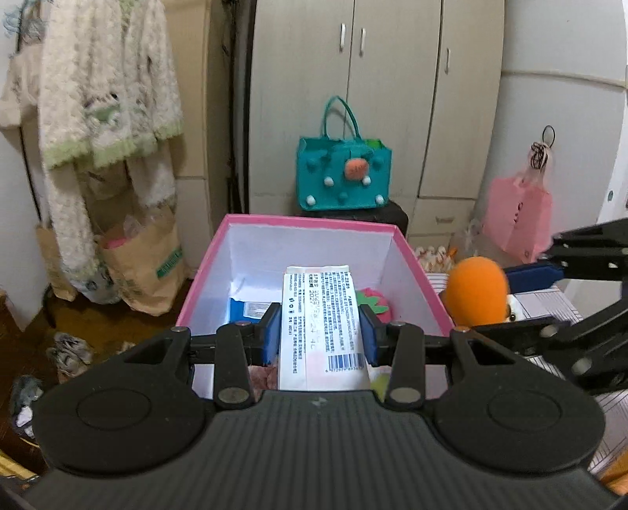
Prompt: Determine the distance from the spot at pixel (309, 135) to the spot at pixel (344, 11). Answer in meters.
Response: 0.48 meters

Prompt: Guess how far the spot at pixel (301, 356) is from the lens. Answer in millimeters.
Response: 127 millimeters

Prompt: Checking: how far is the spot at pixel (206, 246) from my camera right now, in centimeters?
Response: 123 centimeters

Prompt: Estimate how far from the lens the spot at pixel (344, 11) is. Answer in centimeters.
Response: 76 centimeters

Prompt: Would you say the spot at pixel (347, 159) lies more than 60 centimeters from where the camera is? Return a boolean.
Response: true

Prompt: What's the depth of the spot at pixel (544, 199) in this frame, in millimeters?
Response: 757 millimeters

